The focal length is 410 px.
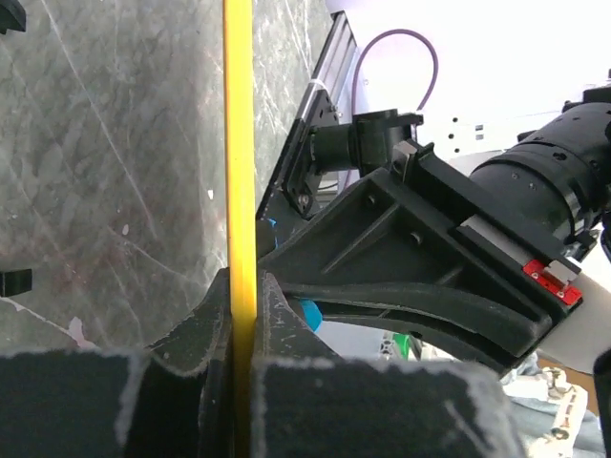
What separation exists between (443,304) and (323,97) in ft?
1.62

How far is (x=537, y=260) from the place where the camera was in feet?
0.54

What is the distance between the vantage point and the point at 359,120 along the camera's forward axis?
0.51 metres

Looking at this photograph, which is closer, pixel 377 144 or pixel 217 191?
pixel 217 191

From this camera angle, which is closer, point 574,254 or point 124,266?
point 574,254

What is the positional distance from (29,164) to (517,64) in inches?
28.75

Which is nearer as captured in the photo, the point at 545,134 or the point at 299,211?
the point at 545,134

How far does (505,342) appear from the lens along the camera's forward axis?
0.561 feet

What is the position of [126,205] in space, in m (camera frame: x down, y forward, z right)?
(-0.018, 0.309, -0.139)

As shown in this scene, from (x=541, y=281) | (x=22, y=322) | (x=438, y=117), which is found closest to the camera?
(x=541, y=281)

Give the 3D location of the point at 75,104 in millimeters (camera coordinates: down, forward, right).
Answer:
(-86, 272, -159)

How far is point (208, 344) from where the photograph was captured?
0.262 ft

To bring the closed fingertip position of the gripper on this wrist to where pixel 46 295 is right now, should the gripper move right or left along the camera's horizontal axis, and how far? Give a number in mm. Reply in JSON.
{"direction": "left", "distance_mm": 149}

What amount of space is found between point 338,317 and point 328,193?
0.42 metres

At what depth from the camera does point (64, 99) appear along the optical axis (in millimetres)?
265

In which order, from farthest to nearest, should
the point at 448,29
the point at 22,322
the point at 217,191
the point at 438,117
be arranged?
the point at 448,29 → the point at 438,117 → the point at 217,191 → the point at 22,322

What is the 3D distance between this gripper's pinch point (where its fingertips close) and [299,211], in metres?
0.40

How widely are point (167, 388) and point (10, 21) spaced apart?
0.27 meters

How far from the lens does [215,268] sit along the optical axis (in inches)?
15.83

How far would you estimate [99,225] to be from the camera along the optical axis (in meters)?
0.29

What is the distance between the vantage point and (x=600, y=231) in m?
0.22

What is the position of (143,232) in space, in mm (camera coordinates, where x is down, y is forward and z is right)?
(3, 323, -131)

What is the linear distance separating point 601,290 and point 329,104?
20.57 inches

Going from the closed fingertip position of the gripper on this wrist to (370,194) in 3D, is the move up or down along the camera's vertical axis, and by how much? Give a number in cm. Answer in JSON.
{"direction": "up", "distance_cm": 3.5}

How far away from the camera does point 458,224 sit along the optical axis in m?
0.19

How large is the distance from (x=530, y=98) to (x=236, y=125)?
31.15 inches

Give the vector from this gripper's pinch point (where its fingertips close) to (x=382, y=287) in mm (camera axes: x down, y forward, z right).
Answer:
(7, 31, 51)
